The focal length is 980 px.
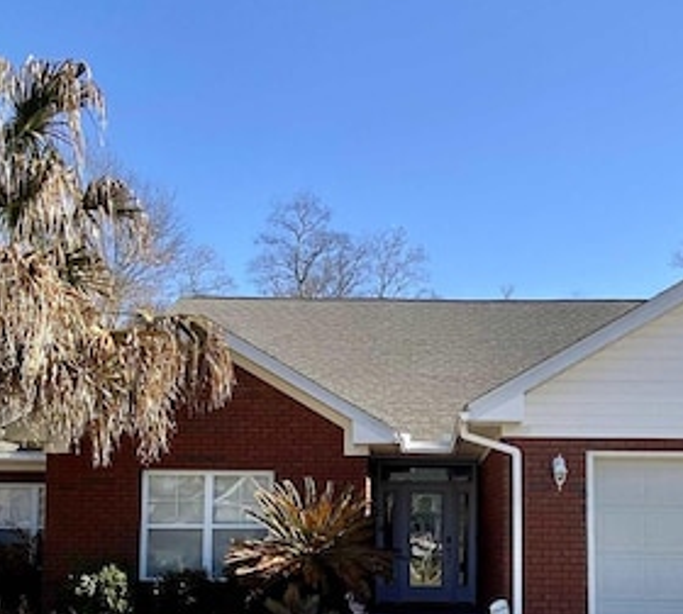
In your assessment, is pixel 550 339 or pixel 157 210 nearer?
pixel 550 339

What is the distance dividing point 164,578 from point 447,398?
5.07 metres

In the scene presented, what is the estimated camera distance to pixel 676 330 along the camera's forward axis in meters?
11.1

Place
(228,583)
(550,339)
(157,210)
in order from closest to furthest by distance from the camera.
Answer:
(228,583) → (550,339) → (157,210)

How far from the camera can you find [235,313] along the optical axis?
19.1 m

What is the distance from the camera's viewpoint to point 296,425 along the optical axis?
46.9 feet

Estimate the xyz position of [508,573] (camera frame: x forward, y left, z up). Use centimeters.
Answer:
(1126, -199, -319)

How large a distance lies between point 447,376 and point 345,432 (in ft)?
9.78

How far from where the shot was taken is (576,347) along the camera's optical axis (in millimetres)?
10969

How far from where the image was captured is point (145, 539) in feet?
46.8

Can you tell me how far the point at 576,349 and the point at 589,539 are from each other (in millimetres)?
2214

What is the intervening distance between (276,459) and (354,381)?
249 cm

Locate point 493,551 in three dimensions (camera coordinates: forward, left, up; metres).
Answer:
(13.53, -2.18, -3.51)

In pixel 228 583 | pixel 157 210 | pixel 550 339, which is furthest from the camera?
pixel 157 210

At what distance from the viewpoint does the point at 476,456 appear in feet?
47.2

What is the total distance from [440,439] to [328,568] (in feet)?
9.03

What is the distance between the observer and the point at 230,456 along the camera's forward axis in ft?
46.9

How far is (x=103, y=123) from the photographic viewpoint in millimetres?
12286

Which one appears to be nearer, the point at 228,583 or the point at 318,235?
the point at 228,583

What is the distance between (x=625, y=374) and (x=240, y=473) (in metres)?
5.96

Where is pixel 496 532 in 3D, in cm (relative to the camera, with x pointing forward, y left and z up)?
(1303, -213, -310)

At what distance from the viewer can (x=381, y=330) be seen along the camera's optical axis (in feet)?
60.6
